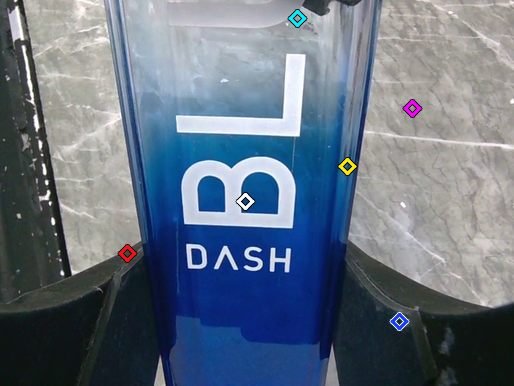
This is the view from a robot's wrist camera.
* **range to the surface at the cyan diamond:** 8 cm
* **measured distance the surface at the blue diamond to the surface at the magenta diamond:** 22 cm
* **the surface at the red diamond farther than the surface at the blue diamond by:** 5 cm
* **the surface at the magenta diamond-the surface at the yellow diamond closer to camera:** the surface at the yellow diamond
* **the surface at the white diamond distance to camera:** 9 cm
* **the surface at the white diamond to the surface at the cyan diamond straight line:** 5 cm
